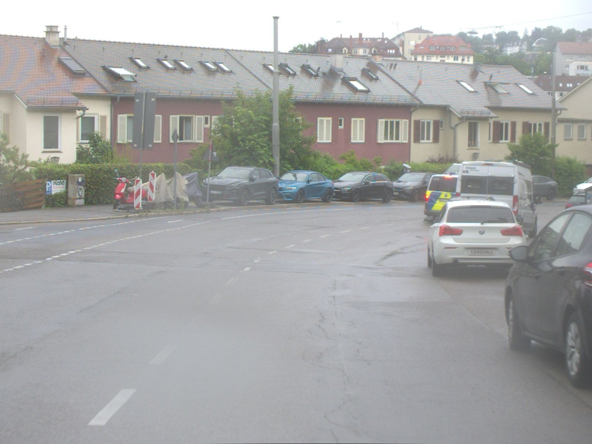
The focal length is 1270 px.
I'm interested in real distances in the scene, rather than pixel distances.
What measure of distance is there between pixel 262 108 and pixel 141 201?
19012 millimetres

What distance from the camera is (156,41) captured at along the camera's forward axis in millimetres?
71307

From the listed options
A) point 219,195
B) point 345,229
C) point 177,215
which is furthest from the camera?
point 219,195

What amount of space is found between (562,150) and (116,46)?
29.0 metres

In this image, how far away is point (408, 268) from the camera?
25551 millimetres

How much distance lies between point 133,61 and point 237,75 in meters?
6.69

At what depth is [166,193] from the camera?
44953 mm

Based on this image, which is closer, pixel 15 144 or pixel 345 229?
pixel 345 229

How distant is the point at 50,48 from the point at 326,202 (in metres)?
18.2

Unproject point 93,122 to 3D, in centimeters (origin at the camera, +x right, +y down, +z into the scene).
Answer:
(-1013, -494, 6346)

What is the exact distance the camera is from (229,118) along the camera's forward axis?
69.3m

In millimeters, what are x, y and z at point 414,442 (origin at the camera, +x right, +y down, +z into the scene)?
(744, 1370, 7920)

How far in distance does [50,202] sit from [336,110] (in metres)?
32.4

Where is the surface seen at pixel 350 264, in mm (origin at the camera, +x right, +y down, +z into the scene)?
(1123, 866, 26176)

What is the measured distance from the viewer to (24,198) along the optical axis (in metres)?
46.0

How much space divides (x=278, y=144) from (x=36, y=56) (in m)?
13.4

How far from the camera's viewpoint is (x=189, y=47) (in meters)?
72.7

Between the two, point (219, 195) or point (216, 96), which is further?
point (216, 96)

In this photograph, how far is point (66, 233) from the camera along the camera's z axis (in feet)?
104

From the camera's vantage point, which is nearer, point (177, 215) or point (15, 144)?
point (177, 215)

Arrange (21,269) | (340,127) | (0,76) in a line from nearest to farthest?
1. (21,269)
2. (0,76)
3. (340,127)

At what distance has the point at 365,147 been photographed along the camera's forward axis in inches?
3022

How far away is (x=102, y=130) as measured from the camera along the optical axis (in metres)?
62.2
